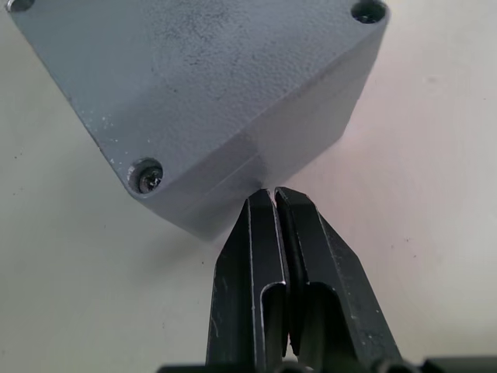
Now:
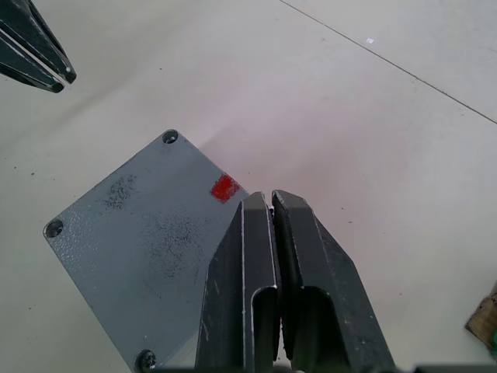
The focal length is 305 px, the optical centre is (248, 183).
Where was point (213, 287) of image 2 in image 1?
on the gripper
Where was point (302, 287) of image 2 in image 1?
on the gripper
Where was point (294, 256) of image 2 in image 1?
on the gripper
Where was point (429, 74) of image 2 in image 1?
out of view
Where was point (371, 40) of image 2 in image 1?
out of view
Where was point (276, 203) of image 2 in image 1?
on the gripper
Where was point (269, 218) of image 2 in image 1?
on the gripper
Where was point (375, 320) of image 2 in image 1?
on the gripper
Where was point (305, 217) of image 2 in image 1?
on the gripper
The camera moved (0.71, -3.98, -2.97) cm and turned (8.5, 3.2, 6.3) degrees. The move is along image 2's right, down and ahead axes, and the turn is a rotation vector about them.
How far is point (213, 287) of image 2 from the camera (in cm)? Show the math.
Same point in image 1: it moves with the camera, so can't triangulate
Depth by eye ≈ 6.1 cm
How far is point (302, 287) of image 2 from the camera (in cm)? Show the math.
Same point in image 1: it moves with the camera, so can't triangulate
Depth by eye ≈ 5.8 cm
